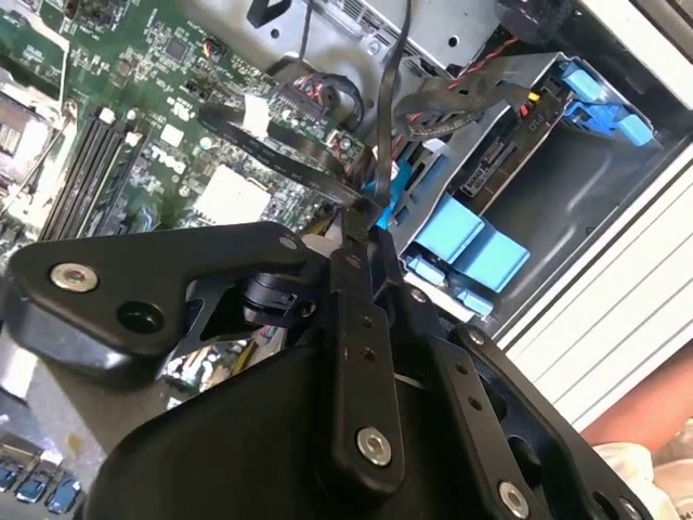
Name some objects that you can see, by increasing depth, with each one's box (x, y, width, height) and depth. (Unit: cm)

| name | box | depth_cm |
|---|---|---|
| blue plastic latch | [562, 63, 40, 40] | 17.4 |
| blue plastic latch | [564, 101, 90, 45] | 19.9 |
| blue plastic latch | [416, 194, 70, 70] | 20.1 |
| blue plastic latch | [407, 255, 38, 31] | 20.6 |
| blue plastic latch | [453, 223, 78, 69] | 20.9 |
| blue plastic latch | [457, 289, 37, 27] | 21.3 |
| blue plastic latch | [364, 159, 49, 72] | 24.6 |
| green circuit board | [0, 0, 366, 234] | 28.9 |
| black memory slot | [40, 115, 85, 125] | 29.6 |

